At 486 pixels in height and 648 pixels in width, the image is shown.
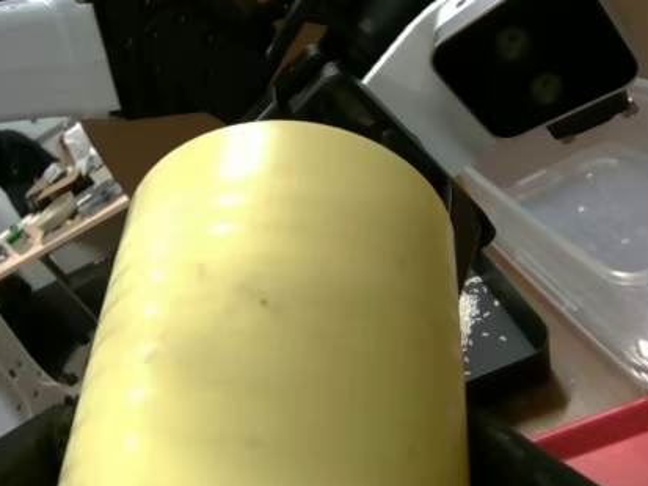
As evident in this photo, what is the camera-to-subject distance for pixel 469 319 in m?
0.517

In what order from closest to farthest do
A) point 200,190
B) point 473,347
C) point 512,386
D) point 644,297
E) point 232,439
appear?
point 232,439
point 200,190
point 644,297
point 512,386
point 473,347

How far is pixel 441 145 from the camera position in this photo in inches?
6.95

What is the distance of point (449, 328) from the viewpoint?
0.296 ft

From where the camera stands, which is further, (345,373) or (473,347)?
(473,347)

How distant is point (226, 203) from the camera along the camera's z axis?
0.263 ft

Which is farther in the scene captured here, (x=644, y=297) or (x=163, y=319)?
(x=644, y=297)

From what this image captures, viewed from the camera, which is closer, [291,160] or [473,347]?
[291,160]

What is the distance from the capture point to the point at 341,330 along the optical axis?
0.238 ft

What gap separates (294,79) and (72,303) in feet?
8.420

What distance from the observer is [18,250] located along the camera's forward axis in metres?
1.971

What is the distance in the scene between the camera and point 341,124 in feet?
0.495

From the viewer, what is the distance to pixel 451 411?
8.2 cm

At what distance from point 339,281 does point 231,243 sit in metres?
0.017

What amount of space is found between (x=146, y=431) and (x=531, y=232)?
0.437 metres

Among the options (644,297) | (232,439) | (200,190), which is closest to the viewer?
(232,439)

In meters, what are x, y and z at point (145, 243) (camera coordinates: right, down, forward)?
(-0.030, 0.000, 0.083)

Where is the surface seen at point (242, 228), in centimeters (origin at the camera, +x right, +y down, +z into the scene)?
(-1.3, -0.2, 7.7)

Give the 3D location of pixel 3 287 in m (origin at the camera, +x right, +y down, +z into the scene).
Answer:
(-1.485, 0.208, 2.198)

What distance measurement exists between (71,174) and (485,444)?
7.194 ft

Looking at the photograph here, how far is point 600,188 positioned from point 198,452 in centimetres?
61.4

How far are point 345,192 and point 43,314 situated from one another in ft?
8.772

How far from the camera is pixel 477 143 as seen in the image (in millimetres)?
174
